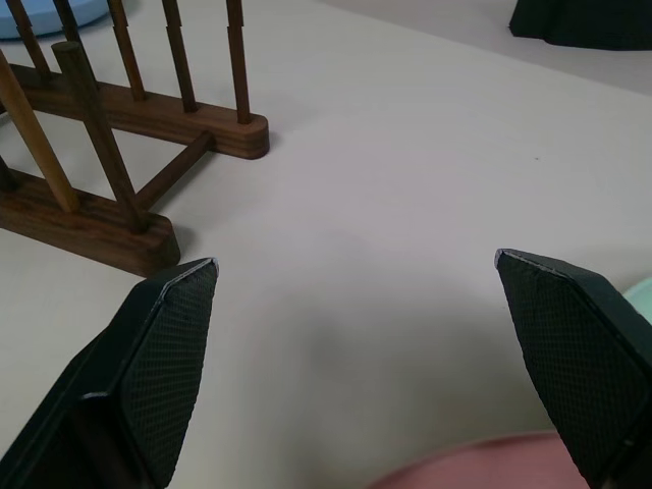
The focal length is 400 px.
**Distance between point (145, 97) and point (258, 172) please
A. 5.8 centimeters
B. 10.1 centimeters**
B.

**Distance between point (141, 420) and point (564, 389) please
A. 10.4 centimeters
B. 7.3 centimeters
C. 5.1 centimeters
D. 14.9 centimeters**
B.

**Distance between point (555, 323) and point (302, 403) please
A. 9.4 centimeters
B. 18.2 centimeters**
A.

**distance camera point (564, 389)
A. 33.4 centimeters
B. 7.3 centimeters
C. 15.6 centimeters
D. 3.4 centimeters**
B.

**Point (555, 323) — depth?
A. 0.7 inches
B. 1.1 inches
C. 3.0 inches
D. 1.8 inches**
C.

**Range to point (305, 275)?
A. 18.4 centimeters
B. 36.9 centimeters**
A.

